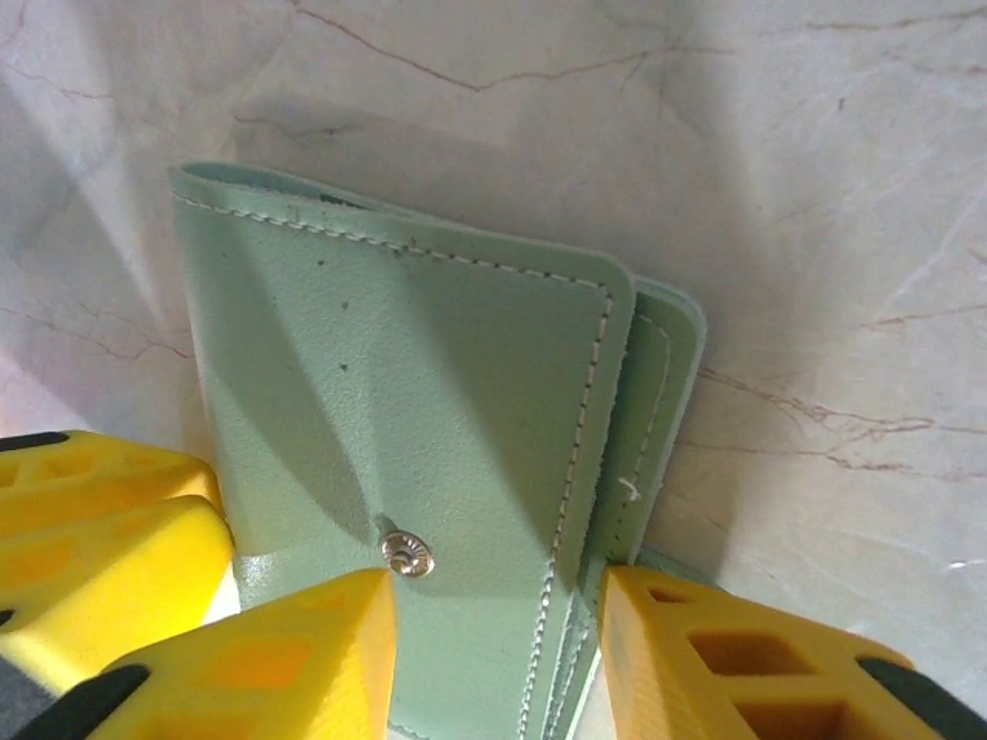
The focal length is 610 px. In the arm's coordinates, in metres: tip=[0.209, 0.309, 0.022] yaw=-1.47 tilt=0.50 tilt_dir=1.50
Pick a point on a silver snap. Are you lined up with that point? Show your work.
Silver snap: at (406, 555)
Going straight down, the gripper lands at: (507, 585)
Offset right in the picture ≈ -0.017 m
Offset up in the picture ≈ 0.001 m
Picture right, in the arm's axes = (cos(yaw), sin(yaw)) = (cos(-1.47), sin(-1.47)) = (0.101, -0.995)
Picture up, in the arm's axes = (-sin(yaw), cos(yaw)) = (0.995, 0.101)
Move = offset right × picture right + offset up × picture up = -0.017 × (0.101, -0.995) + 0.001 × (0.995, 0.101) = (-0.001, 0.017) m
Goal = tip + move = (0.209, 0.309) + (-0.001, 0.017) = (0.208, 0.326) m
Distance to move = √((-0.001)² + 0.017²) = 0.017 m
Lined up (within 0.02 m)? 0.017 < 0.02, so yes
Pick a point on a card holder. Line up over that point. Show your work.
Card holder: at (417, 386)
Going straight down, the gripper lands at: (507, 585)
Offset right in the picture ≈ -0.012 m
Offset up in the picture ≈ 0.033 m
Picture right, in the arm's axes = (cos(yaw), sin(yaw)) = (cos(-1.47), sin(-1.47)) = (0.101, -0.995)
Picture up, in the arm's axes = (-sin(yaw), cos(yaw)) = (0.995, 0.101)
Move = offset right × picture right + offset up × picture up = -0.012 × (0.101, -0.995) + 0.033 × (0.995, 0.101) = (0.032, 0.015) m
Goal = tip + move = (0.209, 0.309) + (0.032, 0.015) = (0.241, 0.324) m
Distance to move = √(0.032² + 0.015²) = 0.035 m
Lined up before the move (within 0.02 m)? 0.035 ≥ 0.02, so no
